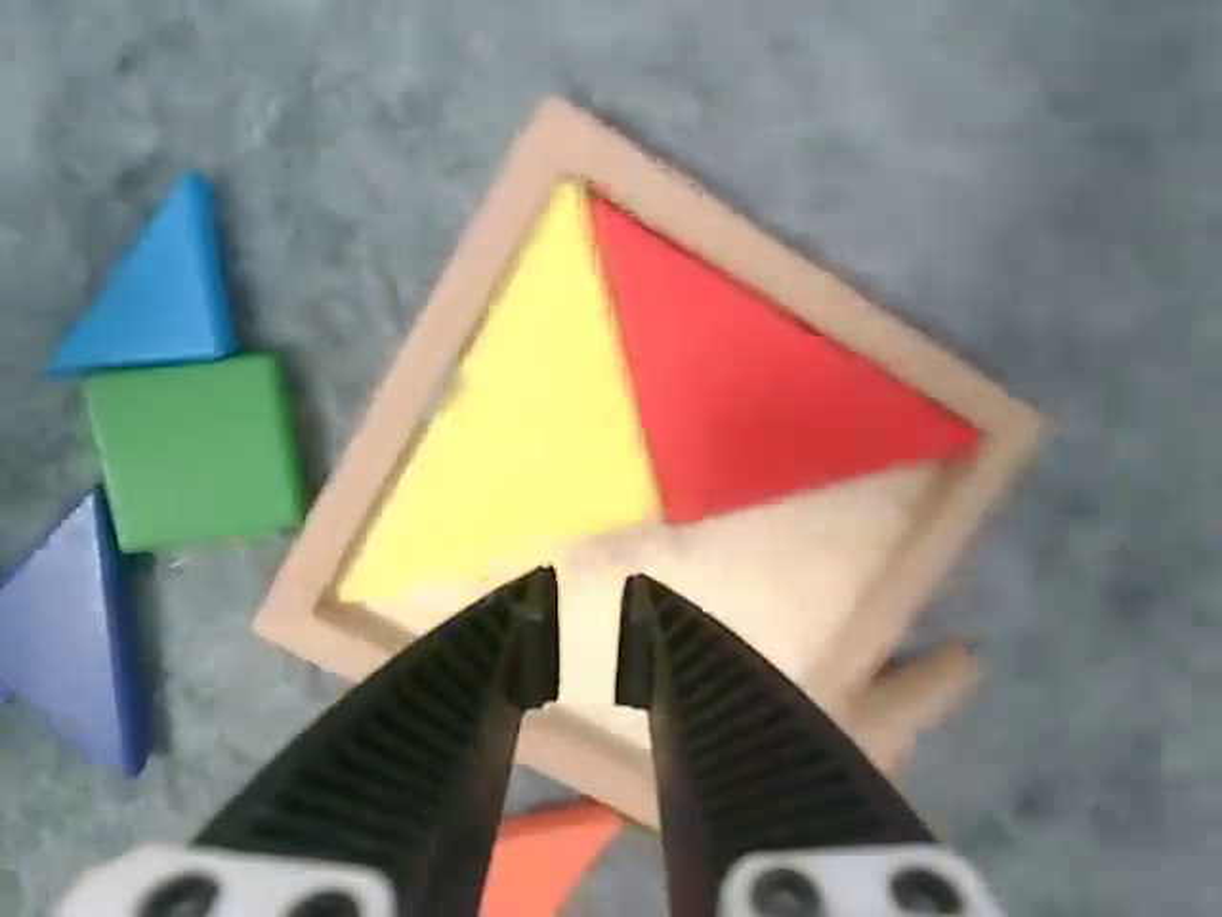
* **width across the green square near column 197, row 447:** 1.4in
* **the yellow triangle near column 527, row 467 z-depth:** 6.8in
* **the green square near column 197, row 447 camera distance:** 6.6in
